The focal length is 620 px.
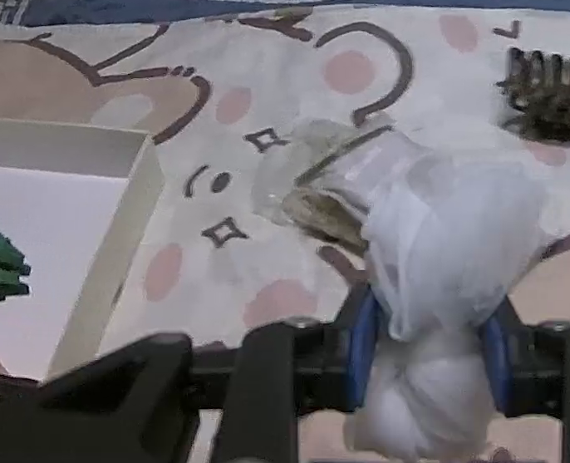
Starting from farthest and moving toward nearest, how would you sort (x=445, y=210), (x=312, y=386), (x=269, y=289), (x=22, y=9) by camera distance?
1. (x=22, y=9)
2. (x=269, y=289)
3. (x=445, y=210)
4. (x=312, y=386)

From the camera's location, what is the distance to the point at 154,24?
0.63 metres

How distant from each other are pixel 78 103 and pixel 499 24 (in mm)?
406

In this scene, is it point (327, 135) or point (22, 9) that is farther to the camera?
point (22, 9)

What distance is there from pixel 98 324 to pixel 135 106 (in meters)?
0.24

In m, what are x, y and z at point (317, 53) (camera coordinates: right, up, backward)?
(0.027, 0.157, -0.534)

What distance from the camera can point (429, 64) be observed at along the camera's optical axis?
1.603ft

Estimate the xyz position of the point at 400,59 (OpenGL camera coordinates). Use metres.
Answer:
(0.095, 0.144, -0.499)

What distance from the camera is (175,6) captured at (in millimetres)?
639

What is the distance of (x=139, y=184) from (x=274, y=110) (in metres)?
0.14

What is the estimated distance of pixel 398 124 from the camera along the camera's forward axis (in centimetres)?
46.5

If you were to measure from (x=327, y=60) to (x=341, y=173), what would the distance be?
0.596 ft

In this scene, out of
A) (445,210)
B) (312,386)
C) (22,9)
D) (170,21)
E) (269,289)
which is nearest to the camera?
(312,386)

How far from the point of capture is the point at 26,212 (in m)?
0.49

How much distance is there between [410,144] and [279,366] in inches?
12.70

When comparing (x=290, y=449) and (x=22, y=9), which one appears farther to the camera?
(x=22, y=9)

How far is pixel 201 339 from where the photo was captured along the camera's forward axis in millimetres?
386

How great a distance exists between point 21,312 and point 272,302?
19.3 cm

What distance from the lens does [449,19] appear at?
19.88 inches

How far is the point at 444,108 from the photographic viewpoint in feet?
1.52

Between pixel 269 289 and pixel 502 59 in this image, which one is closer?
pixel 269 289

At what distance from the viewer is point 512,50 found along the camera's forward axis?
42.9cm

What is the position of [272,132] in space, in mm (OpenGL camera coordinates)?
(-11, 80, -502)
